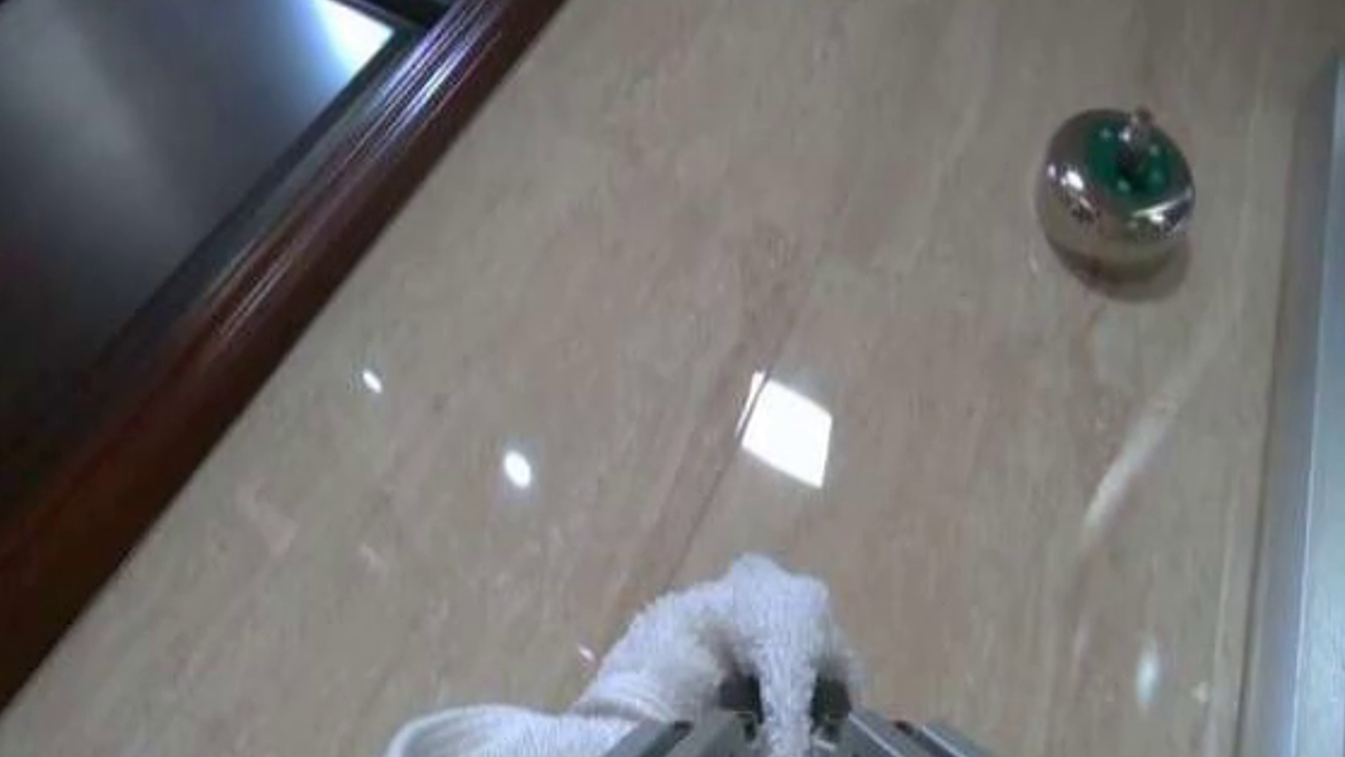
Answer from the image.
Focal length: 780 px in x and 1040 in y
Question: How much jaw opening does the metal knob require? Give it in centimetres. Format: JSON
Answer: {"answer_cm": 9.1}

